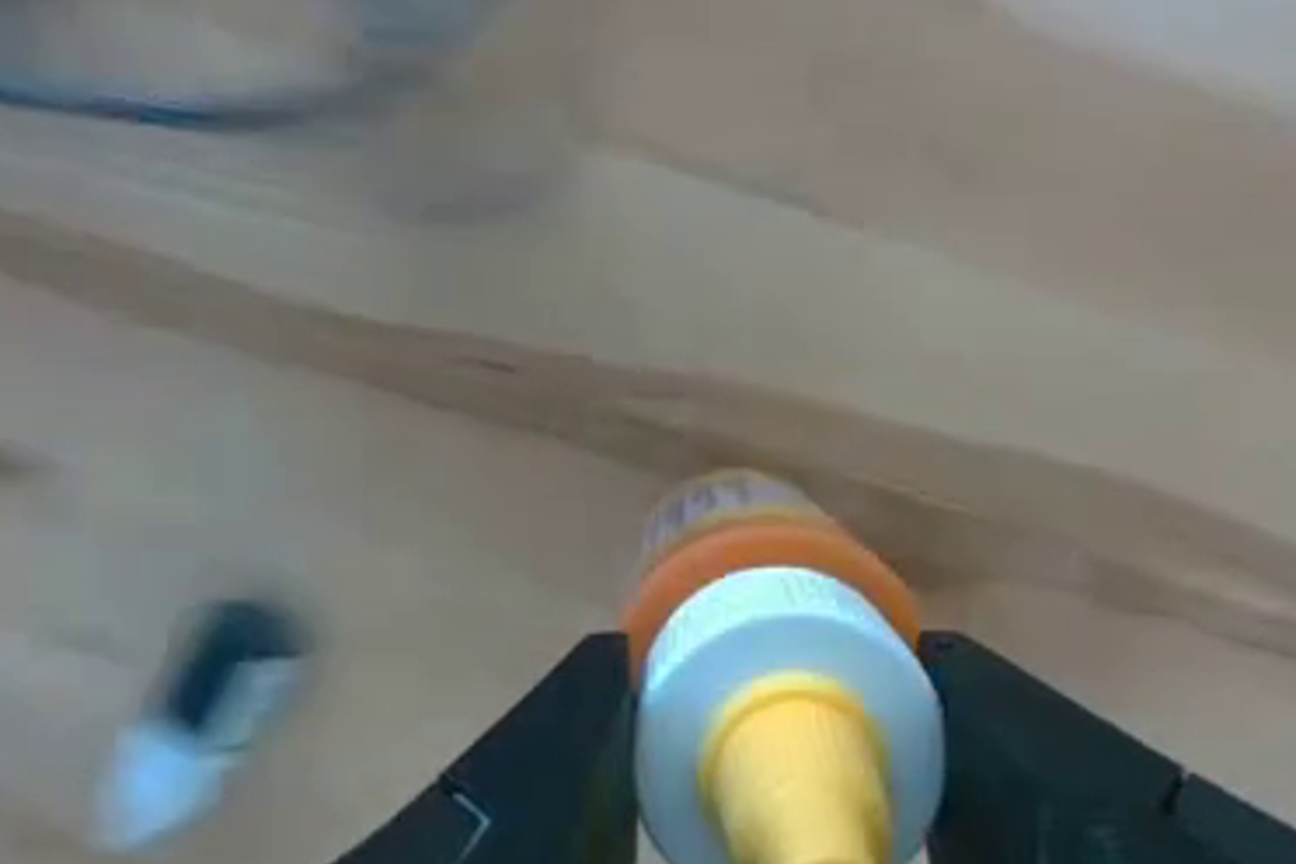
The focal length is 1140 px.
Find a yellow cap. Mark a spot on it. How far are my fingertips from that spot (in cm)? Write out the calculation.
Where the fingertips would meet: at (805, 702), depth ≈ 10.9 cm
Yellow cap: at (792, 785), depth ≈ 8.3 cm
Forward = object depth - fingertip depth = 8.3 - 10.9 = -2.6 cm
Right of the fingertips ≈ -0.3 cm
Down from the fingertips ≈ 0.2 cm
Distance = √(forward² + right² + down²) = √((-2.6)² + (-0.3)² + 0.2²) = 2.6 cm
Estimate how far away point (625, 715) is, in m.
0.09
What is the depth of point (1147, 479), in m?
0.21
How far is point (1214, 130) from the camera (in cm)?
20.8
